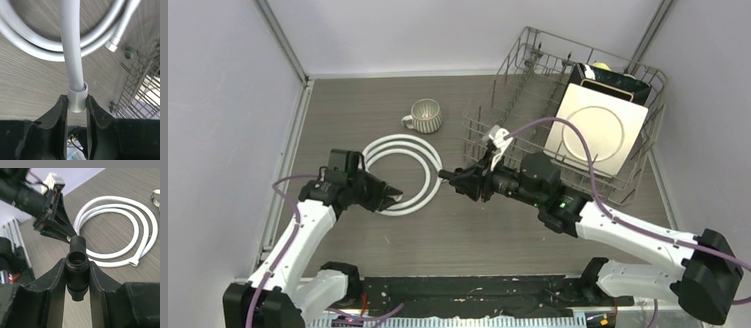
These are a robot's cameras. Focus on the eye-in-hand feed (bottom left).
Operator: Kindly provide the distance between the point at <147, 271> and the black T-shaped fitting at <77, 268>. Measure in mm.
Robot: 288
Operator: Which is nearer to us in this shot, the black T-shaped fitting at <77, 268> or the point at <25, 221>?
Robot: black T-shaped fitting at <77, 268>
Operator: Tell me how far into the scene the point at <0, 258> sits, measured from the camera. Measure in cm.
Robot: 36.9
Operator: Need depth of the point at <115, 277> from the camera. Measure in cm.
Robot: 35.9
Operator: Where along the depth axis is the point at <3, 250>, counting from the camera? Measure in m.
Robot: 0.375
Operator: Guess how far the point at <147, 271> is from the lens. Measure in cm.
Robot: 33.9
